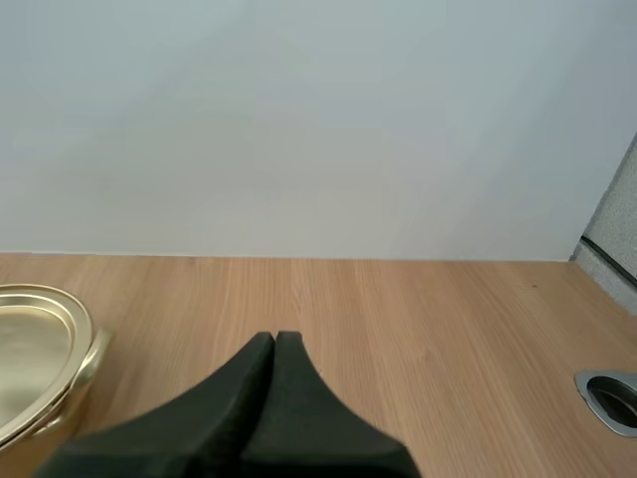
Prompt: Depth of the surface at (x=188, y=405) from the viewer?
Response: 6.9cm.

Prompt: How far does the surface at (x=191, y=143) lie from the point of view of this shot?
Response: 42.4cm.

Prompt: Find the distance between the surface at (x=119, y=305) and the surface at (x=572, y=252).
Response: 60.4cm.

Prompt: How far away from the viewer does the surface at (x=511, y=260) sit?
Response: 54.8cm.

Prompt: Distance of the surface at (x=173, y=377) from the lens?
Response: 35.7cm.

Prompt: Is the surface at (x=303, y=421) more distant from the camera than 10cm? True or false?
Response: False.

